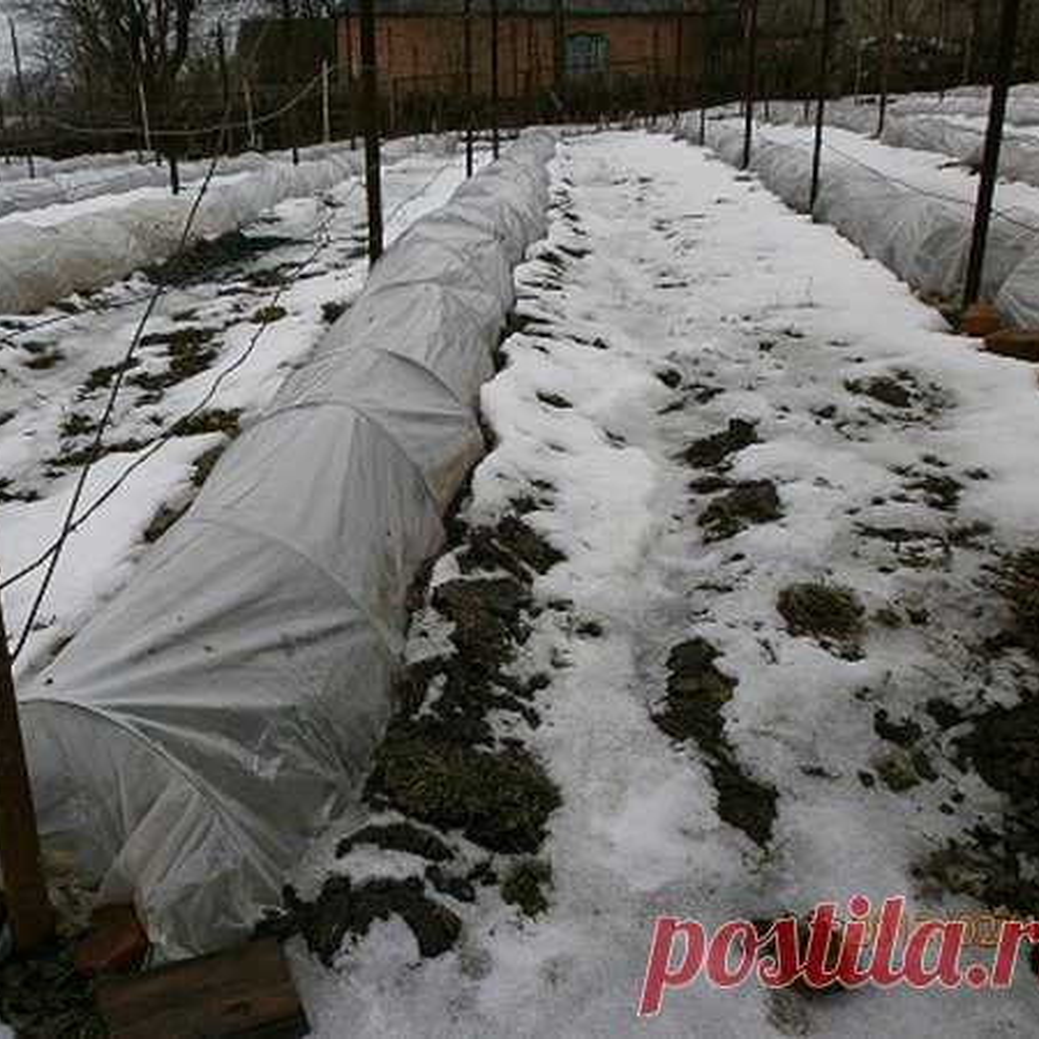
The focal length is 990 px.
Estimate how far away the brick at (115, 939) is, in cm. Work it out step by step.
Edges: (73, 943), (149, 943)
Real size ~ 20.9 cm
Apparent size = 149 - 73 = 76 px
Distance from the camera = focal length * real size / apparent size = 990 * 20.9 / 76 = 272.2 cm
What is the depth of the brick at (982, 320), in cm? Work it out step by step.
Edges: (960, 320), (1000, 320)
Real size ~ 30.2 cm
Apparent size = 1000 - 960 = 40 px
Distance from the camera = focal length * real size / apparent size = 990 * 30.2 / 40 = 747.5 cm
